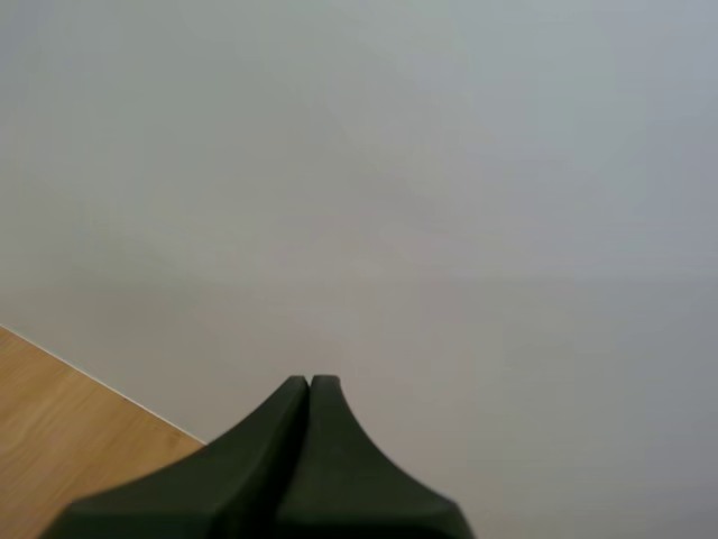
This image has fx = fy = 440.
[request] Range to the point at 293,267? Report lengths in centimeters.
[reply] It's about 33.7 centimeters away.
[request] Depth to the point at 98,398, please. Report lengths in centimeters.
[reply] I'd estimate 46.4 centimeters.
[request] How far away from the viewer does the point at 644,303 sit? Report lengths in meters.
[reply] The depth is 0.283 meters.
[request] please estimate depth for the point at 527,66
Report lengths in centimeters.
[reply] Close to 23.5 centimeters.
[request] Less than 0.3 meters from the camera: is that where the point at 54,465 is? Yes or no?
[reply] No
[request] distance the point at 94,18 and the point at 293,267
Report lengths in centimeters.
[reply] It's about 20.8 centimeters.
